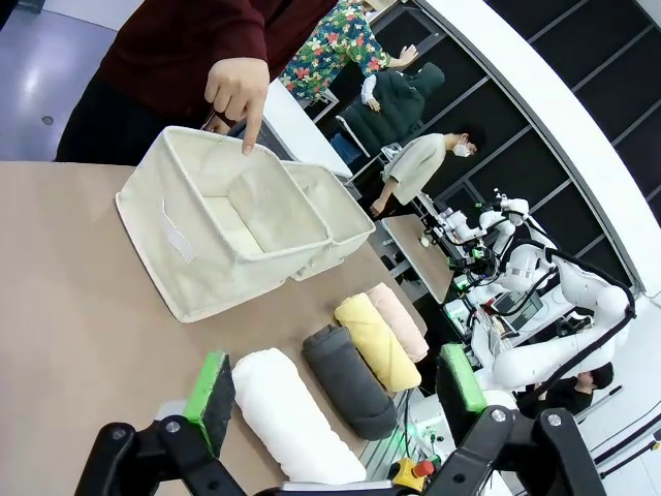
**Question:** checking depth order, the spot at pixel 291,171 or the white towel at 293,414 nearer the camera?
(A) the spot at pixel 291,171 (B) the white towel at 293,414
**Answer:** B

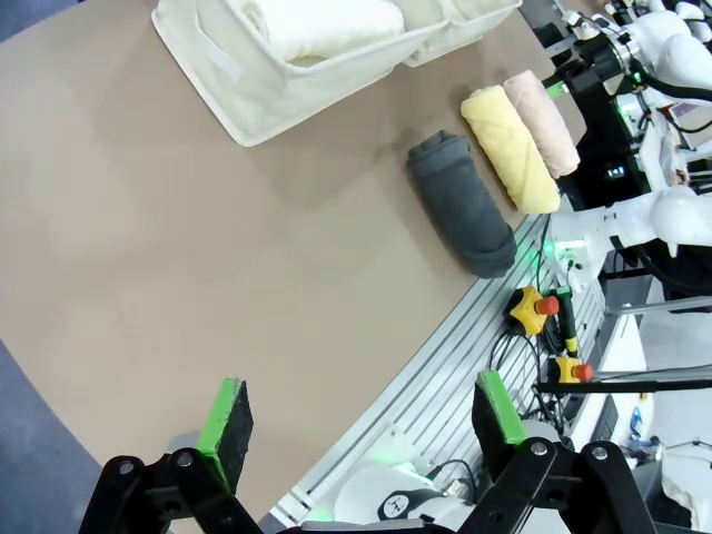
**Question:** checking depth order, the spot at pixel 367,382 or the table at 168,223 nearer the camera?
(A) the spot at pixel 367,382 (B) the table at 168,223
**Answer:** B

